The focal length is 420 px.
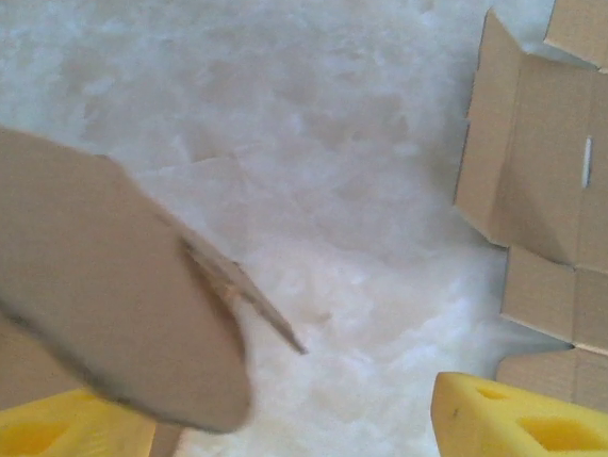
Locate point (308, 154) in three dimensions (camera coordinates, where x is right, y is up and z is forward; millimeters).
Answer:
(3, 51, 295)

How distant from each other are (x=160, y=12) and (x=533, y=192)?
0.316 metres

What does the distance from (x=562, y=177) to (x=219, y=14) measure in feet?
0.929

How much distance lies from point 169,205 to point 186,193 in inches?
0.56

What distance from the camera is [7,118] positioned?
314 millimetres

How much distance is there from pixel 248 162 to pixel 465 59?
0.589ft

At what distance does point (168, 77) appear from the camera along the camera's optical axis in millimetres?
321

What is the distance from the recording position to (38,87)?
1.058ft

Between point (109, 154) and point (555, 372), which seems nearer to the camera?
point (555, 372)

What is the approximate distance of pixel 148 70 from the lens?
323 millimetres

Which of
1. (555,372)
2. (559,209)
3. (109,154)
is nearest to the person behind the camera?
(555,372)

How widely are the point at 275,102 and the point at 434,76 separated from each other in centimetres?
11.9

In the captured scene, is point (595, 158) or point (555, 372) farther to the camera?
point (595, 158)

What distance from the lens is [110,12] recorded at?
34.4 cm

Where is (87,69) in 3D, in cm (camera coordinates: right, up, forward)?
(-17.1, 12.6, 32.6)

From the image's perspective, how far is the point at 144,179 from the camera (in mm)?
293

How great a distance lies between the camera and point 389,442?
0.235 metres

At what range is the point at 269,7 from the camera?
0.339m

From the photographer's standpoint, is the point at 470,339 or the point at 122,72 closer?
the point at 470,339

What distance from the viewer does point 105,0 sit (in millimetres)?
348

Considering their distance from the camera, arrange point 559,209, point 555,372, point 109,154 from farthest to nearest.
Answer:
point 109,154 → point 559,209 → point 555,372

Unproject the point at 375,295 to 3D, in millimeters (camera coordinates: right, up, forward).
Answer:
(44, -42, 262)

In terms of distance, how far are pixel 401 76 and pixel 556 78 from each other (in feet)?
0.356
